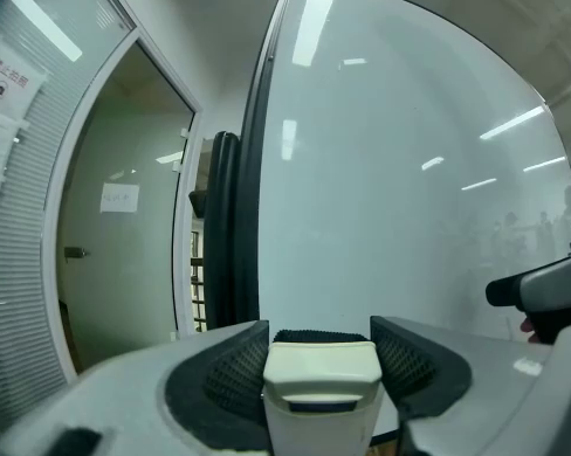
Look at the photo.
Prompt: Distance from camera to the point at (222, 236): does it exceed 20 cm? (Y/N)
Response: N

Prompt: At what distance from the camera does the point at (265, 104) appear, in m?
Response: approximately 0.152 m

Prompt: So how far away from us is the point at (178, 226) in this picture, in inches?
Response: approximately 52.8 in

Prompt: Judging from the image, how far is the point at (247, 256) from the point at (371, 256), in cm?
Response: approximately 10.0 cm

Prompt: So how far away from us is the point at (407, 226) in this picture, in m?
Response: approximately 0.136 m

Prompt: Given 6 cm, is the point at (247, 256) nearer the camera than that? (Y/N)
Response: N

